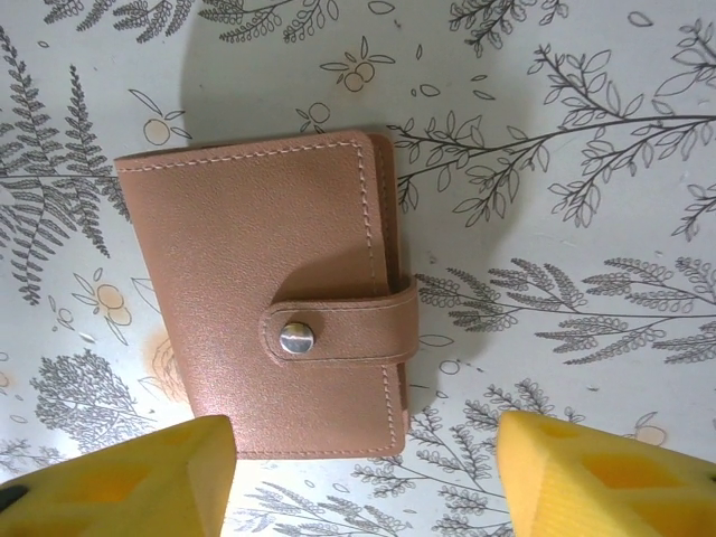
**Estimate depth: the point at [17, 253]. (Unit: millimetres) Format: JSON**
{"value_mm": 162}

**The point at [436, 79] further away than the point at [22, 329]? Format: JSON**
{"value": false}

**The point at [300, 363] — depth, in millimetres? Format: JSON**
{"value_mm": 126}

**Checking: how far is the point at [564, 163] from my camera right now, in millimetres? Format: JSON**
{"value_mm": 116}

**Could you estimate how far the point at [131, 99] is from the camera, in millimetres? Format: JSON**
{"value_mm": 131}

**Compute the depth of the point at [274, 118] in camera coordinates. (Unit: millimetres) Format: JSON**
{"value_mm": 125}

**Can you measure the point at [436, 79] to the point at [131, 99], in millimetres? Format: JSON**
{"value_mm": 91}

